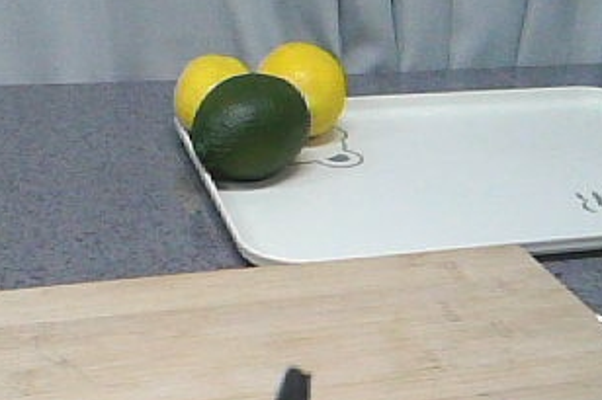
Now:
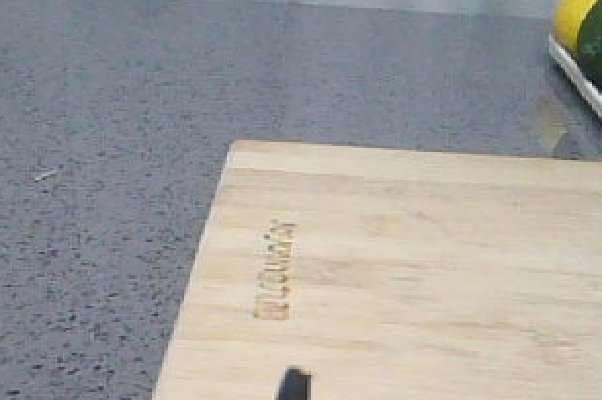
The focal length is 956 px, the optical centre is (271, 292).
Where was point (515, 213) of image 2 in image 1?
[141, 344]
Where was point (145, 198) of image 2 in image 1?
out of view
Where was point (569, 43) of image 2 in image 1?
[189, 130]
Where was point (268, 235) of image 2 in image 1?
out of view
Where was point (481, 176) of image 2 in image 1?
[115, 306]
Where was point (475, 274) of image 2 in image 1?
out of view
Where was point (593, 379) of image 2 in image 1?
out of view
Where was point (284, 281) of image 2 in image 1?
out of view
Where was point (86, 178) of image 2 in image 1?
out of view
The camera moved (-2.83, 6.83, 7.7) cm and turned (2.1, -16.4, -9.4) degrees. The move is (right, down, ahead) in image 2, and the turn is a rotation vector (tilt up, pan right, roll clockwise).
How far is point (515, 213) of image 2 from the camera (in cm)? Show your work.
Same point in image 1: (141, 344)
Lens distortion: small
Without the rotation = (141, 344) rotated by (-2.1, 16.4, 9.4) degrees = (406, 380)
Parallax in y = 380 − 213 = 167 px
Pixels from centre = 380 − 292 = 88 px
Depth = (focal length × move down − pixels from centre × move ahead) ÷ parallax = (956 × 6.83 − 88 × 7.7) ÷ 167 = (6529.48 − 677.6) ÷ 167 = 5851.88 ÷ 167 = 35.0 cm
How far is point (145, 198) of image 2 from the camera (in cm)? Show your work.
Same point in image 1: out of view, so can't triangulate
Estimated depth ≈ 39.1 cm
